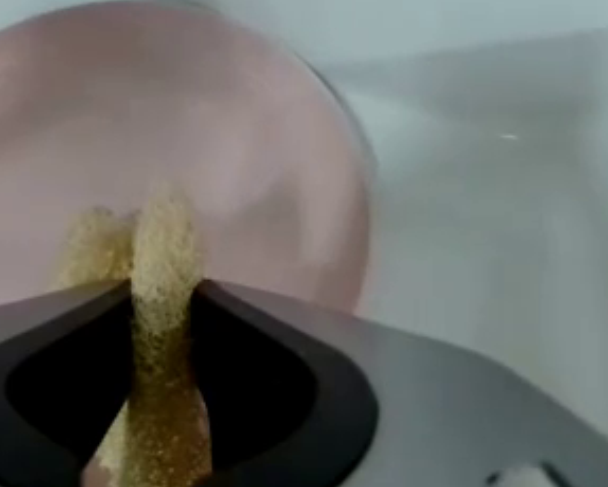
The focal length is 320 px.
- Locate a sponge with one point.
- 162,276
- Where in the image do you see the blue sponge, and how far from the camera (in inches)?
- Can't see any blue sponge
